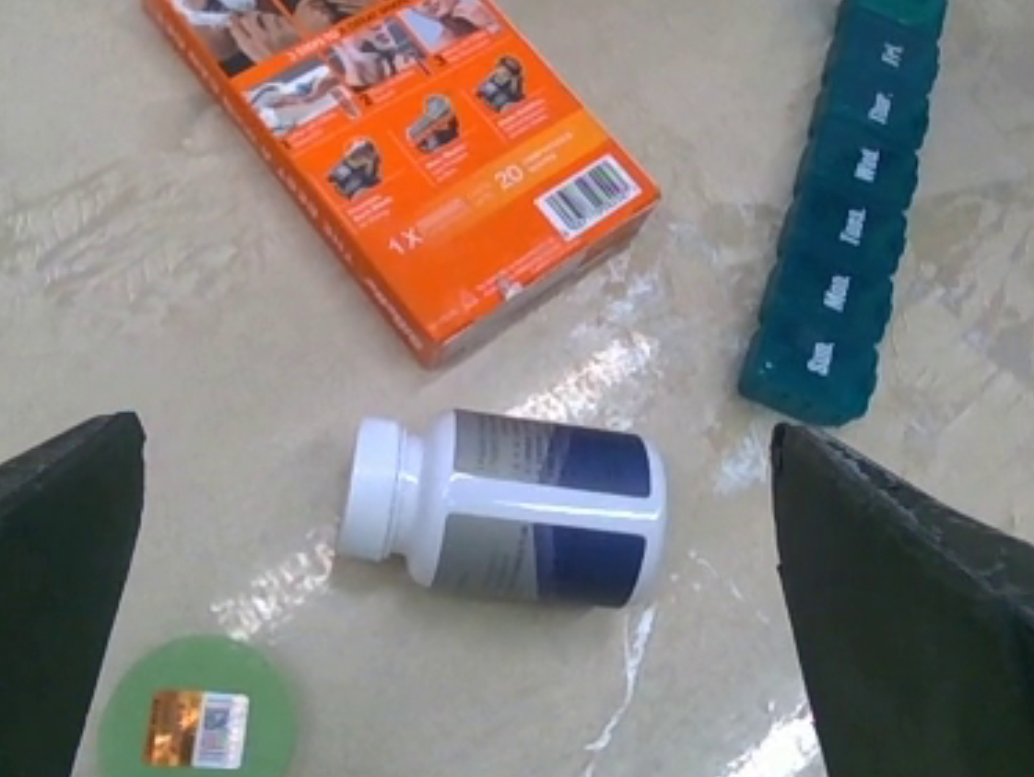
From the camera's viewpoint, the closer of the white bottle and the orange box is the white bottle.
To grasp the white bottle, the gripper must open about 0.048 m.
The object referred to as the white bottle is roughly 0.086 m long.
